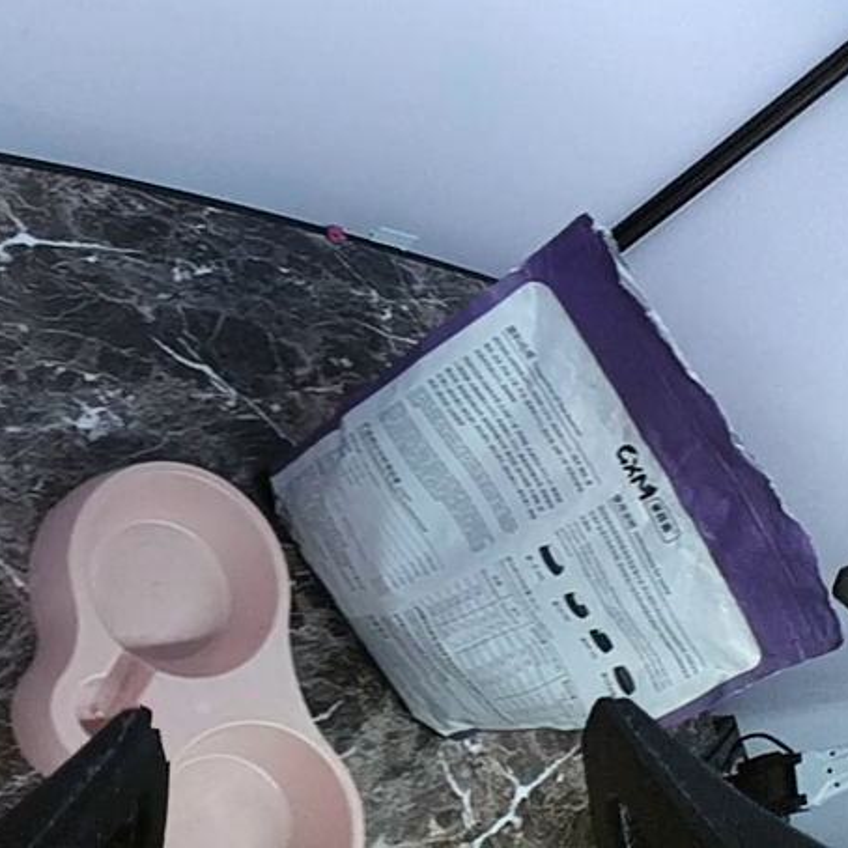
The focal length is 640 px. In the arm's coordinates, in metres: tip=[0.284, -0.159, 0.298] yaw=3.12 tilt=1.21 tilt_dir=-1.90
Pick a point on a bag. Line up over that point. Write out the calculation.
Bag: at (566, 494)
Spot straight below the gripper: (39, 780)
Error right in the image ≈ 0.180 m
Error up in the image ≈ 0.145 m
Image right, in the arm's axes = (cos(yaw), sin(yaw)) = (cos(3.12), sin(3.12)) = (-1.000, 0.022)
Image up, in the arm's axes = (-sin(yaw), cos(yaw)) = (-0.022, -1.000)
Move = error right × image right + error up × image up = 0.180 × (-1.000, 0.022) + 0.145 × (-0.022, -1.000) = (-0.183, -0.141) m
New position = tip + move = (0.284, -0.159) + (-0.183, -0.141) = (0.101, -0.300) m
Length of the move = √((-0.183)² + (-0.141)²) = 0.231 m
Lined up before the move (within 0.02 m)? 0.231 ≥ 0.02, so no
